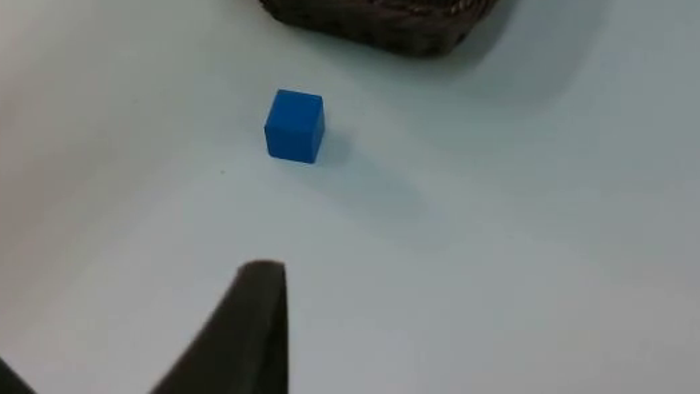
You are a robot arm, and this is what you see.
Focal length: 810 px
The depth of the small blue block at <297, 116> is 18.4 inches.
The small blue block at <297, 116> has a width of 1.3 inches.
